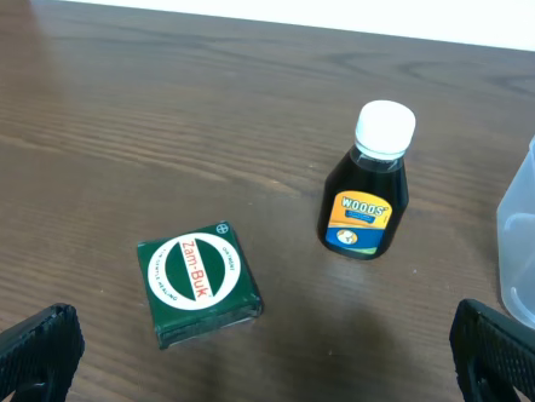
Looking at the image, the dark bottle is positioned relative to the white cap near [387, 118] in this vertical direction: down.
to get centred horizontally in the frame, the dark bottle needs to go left.
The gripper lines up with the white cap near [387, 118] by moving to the right.
